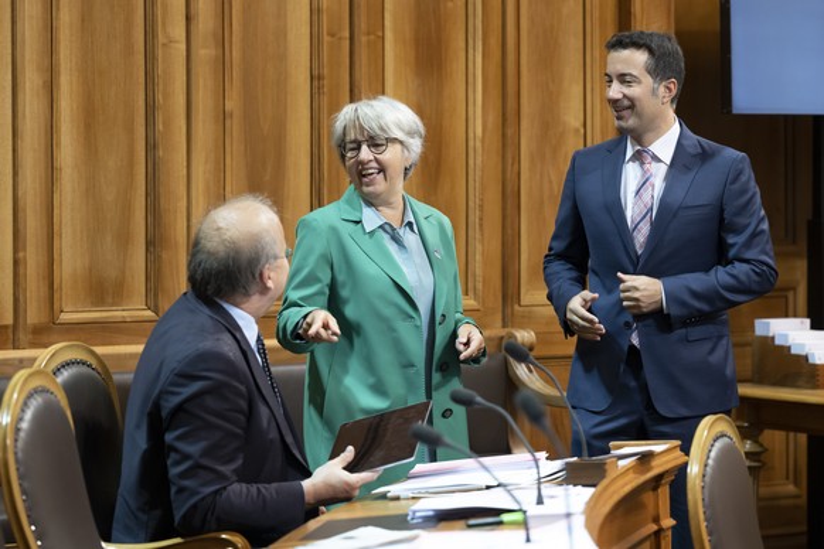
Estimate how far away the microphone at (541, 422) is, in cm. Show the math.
Edges: (515, 393), (567, 455)
Physical size across the view ≈ 10.9 cm
Apparent size = √((567 - 515)² + (455 - 393)²) = 81 px
Focal length ≈ 2660 px
Distance = focal length · physical size / apparent size = 2660 · 10.9 / 81 = 358.0 cm
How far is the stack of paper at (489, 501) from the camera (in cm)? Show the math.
Edges: (417, 502), (587, 501)
Physical size across the view ≈ 30.0 cm
Apparent size = √((587 - 417)² + (502 - 501)²) = 170 px
Distance = focal length · physical size / apparent size = 2660 · 30.0 / 170 = 469.4 cm
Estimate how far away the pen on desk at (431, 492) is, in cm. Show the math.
Edges: (385, 496), (489, 487)
Physical size across the view ≈ 19.7 cm
Apparent size = √((489 - 385)² + (496 - 487)²) = 104 px
Distance = focal length · physical size / apparent size = 2660 · 19.7 / 104 = 503.9 cm
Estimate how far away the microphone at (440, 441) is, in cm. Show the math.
Edges: (414, 423), (530, 531)
Physical size across the view ≈ 23.1 cm
Apparent size = √((530 - 414)² + (531 - 423)²) = 158 px
Distance = focal length · physical size / apparent size = 2660 · 23.1 / 158 = 388.9 cm
